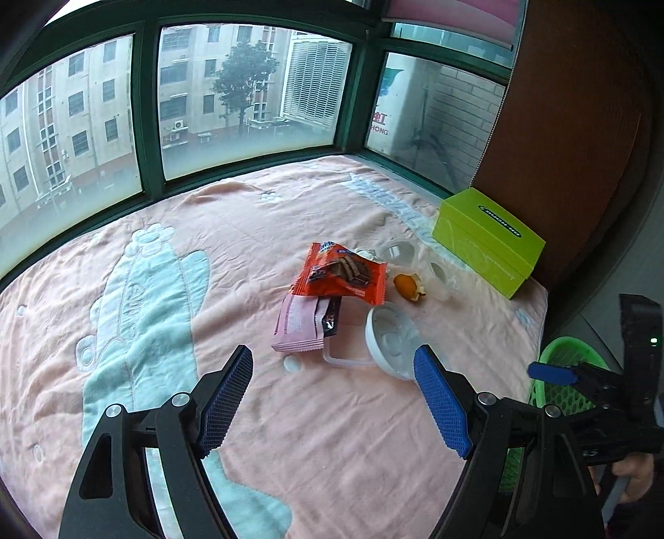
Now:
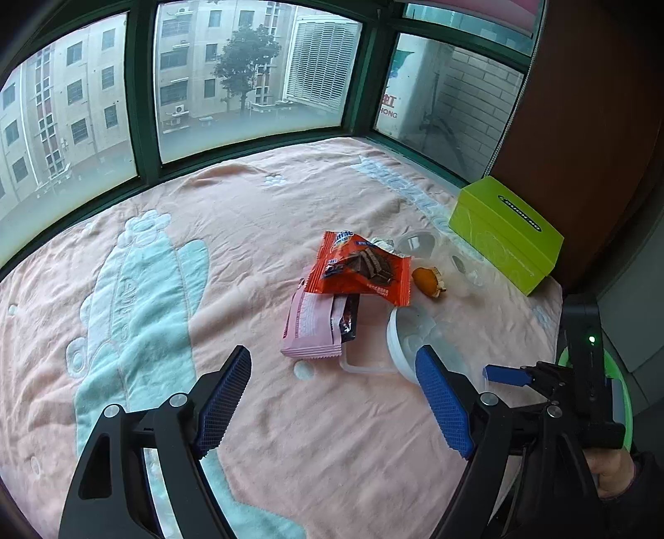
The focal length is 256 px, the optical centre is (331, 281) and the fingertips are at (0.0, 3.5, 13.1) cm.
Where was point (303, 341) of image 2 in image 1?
[291, 336]
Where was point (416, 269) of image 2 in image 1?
[396, 276]
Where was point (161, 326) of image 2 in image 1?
[166, 325]
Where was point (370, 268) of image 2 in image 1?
[349, 272]
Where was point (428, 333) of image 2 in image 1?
[407, 332]
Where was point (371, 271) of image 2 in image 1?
[349, 275]
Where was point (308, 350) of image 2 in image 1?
[295, 344]
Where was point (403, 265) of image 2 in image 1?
[380, 270]
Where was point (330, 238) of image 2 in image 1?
[316, 248]
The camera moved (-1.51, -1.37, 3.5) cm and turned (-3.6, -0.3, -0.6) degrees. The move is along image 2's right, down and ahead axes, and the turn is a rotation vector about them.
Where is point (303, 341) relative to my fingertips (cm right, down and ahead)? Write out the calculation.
Same point in image 1: (291, 336)
Lens distortion: small
Without the rotation = (291, 336) rotated by (3.6, 0.3, 0.6) degrees = (292, 319)
Disparity in y = 319 - 341 = -22 px
Pixels from centre = 319 - 281 = 38 px
Depth = (focal length * move down - pixels from centre * move ahead) / disparity = (256 * (-1.37) - 38 * 3.5) / (-22) = (-350.72 - 133) / (-22) = -483.72 / (-22) = 22.0 cm
Right of the camera = (x - centre x) * depth / focal length = (303 - 331) * 22.0 / 256 = -2.4 cm
Down from the camera = (y - centre y) * depth / focal length = (341 - 281) * 22.0 / 256 = 5.2 cm
Offset = (right, down, depth) - fingertips = (-2.4, 5.2, 22.0) - (0.0, 3.5, 13.1) = (-2.4, 1.7, 8.9) cm
Between the fingers? no
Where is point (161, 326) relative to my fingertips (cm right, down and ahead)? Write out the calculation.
Same point in image 1: (166, 325)
Lens distortion: large, but it mostly cancels out here
Without the rotation = (166, 325) rotated by (3.6, 0.3, 0.6) degrees = (169, 307)
Disparity in y = 307 - 326 = -19 px
Pixels from centre = 307 - 281 = 26 px
Depth = (focal length * move down - pixels from centre * move ahead) / disparity = (256 * (-1.37) - 26 * 3.5) / (-19) = (-350.72 - 91) / (-19) = -441.72 / (-19) = 23.2 cm
Right of the camera ≈ -18.5 cm
Down from the camera ≈ 4.9 cm
Offset = (right, down, depth) - fingertips = (-18.5, 4.9, 23.2) - (0.0, 3.5, 13.1) = (-18.5, 1.4, 10.1) cm
Between the fingers? no
